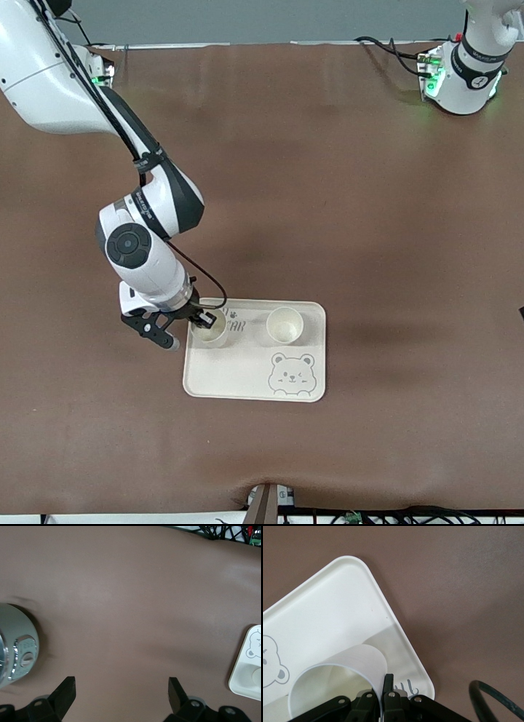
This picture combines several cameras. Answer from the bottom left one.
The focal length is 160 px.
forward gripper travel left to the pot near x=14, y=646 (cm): 22.4
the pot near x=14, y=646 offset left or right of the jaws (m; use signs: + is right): -0.281
